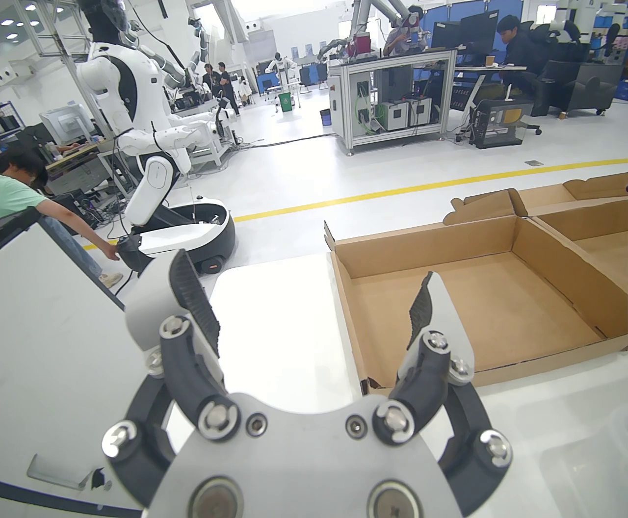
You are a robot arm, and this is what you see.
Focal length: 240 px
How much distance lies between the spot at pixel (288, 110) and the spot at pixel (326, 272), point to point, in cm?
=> 633.7 cm
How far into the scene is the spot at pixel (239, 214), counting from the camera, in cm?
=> 222.4 cm
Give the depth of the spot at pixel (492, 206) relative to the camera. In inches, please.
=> 16.9 in
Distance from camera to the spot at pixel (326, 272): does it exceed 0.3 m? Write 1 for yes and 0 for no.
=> 1
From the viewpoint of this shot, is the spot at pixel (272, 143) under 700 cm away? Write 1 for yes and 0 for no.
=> 1
